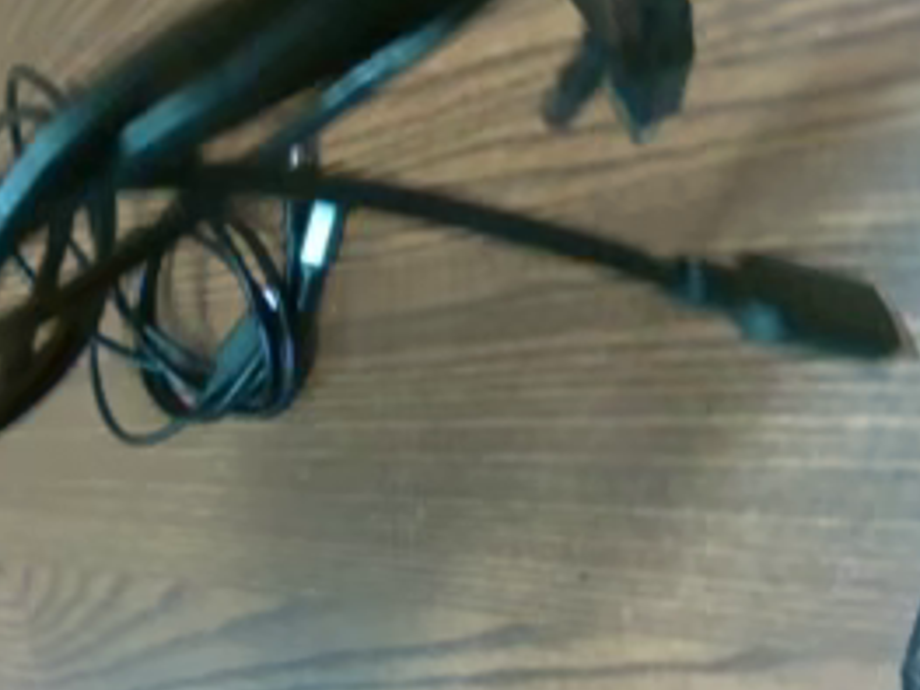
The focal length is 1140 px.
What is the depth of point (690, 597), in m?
0.274
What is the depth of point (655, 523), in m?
0.280
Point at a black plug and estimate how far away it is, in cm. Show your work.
Location: (795, 302)
Opposite edges: (676, 285), (900, 321)
Size in pixels = √((900 − 676)² + (321 − 285)²) = 227 px
Physical size ≈ 5.1 cm
Depth = focal length × physical size ÷ size in pixels = 1140 × 5.1 ÷ 227 = 25.6 cm
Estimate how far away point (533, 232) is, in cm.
30.1
